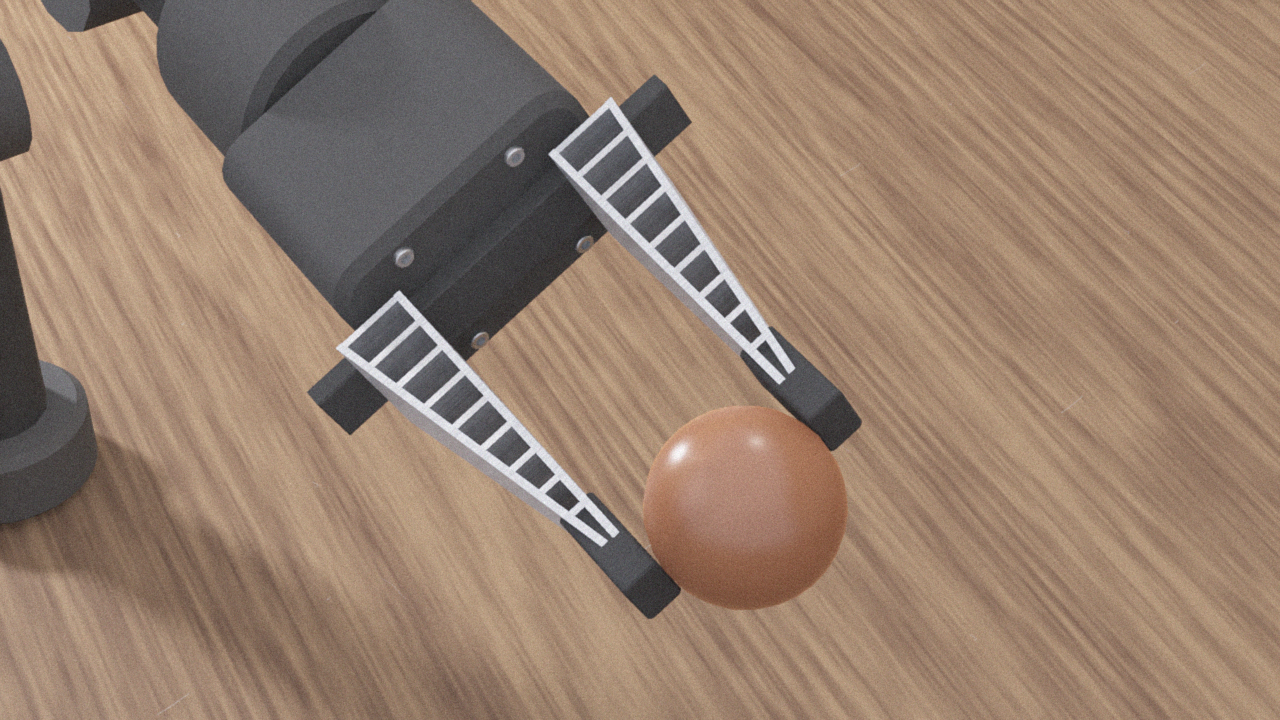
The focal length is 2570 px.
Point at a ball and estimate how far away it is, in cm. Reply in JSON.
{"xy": [745, 507], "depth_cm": 51.7}
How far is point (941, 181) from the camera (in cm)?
128.4
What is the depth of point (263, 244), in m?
1.258
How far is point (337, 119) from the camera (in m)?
0.603
